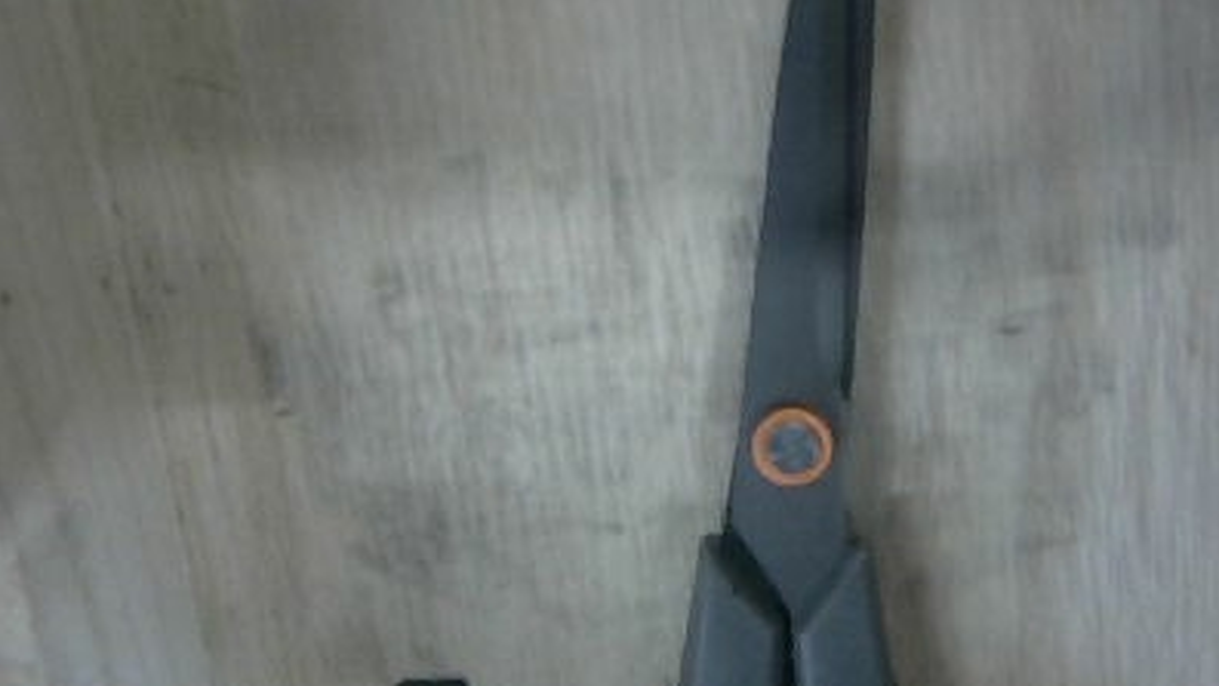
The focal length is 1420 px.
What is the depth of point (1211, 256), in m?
0.19
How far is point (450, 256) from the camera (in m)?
0.19
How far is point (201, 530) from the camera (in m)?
0.20
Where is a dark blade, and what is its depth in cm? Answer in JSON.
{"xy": [814, 213], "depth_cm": 18.2}
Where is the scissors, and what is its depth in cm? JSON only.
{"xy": [786, 675], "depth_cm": 19.5}
